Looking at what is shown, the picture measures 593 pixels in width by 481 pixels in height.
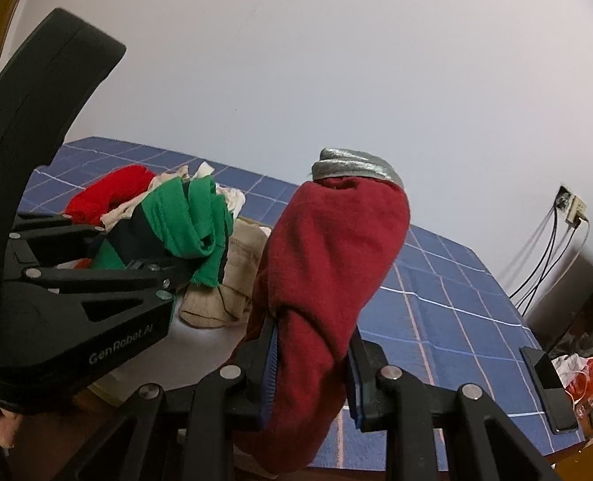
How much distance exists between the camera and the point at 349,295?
9.1 cm

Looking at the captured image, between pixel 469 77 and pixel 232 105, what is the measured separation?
0.519 meters

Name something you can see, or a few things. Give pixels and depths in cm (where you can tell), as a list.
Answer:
- green underwear [184,220]
- phone [547,383]
- grey waistband [352,164]: 11.1 cm

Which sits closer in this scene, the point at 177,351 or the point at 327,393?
the point at 327,393

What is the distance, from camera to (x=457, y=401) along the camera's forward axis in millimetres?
57

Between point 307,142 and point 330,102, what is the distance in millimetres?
102

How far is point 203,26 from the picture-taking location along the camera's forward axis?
1.469 ft

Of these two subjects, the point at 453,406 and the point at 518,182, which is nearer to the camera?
the point at 453,406

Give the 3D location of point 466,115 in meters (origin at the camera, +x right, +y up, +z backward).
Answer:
(0.357, 0.271, -0.451)

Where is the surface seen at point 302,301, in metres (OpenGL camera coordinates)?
(0.002, -0.020, -0.090)

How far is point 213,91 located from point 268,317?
59.0 cm

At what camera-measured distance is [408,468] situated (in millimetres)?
37

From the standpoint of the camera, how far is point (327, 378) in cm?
8.4

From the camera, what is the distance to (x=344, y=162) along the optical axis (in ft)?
0.367

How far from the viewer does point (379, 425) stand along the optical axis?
0.060 meters

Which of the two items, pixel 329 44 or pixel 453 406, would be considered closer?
pixel 453 406

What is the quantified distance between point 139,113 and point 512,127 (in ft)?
2.978

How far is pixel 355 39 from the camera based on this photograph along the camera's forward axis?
42.8 cm
